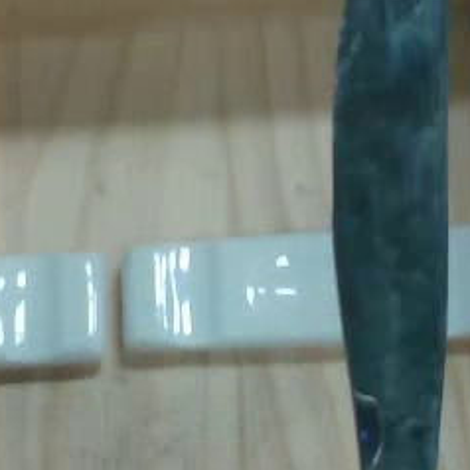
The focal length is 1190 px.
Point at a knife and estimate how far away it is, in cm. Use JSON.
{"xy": [390, 168], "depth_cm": 16.8}
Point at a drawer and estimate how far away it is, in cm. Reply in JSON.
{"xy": [119, 36], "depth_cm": 38.3}
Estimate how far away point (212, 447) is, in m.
0.343
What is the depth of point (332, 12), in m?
0.381
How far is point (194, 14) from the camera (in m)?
0.376
